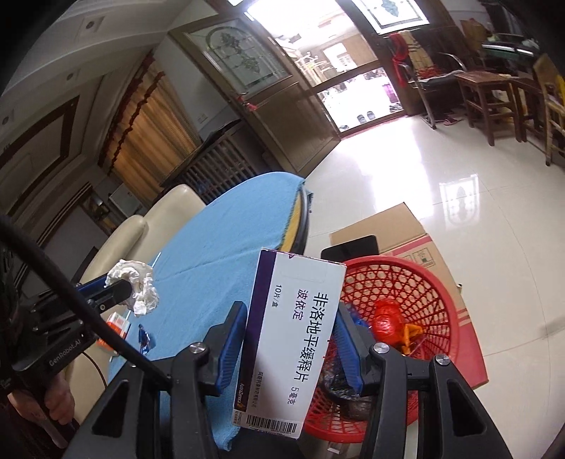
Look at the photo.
Looking at point (168, 179) and point (129, 258), the one further back is point (168, 179).
Looking at point (405, 165) and point (126, 322), the one further back is point (405, 165).
Looking at point (195, 174) and point (286, 173), the one further back is point (195, 174).
Point (327, 248) sits 54 cm from the camera.
